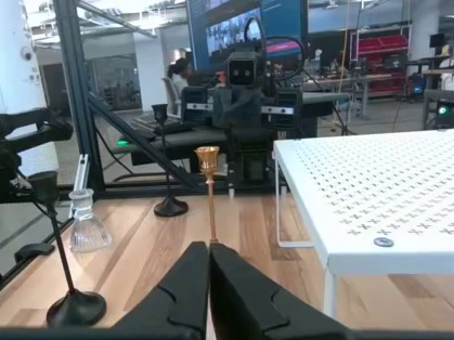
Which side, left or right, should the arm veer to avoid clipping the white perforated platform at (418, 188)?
left
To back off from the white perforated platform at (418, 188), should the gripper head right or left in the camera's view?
left
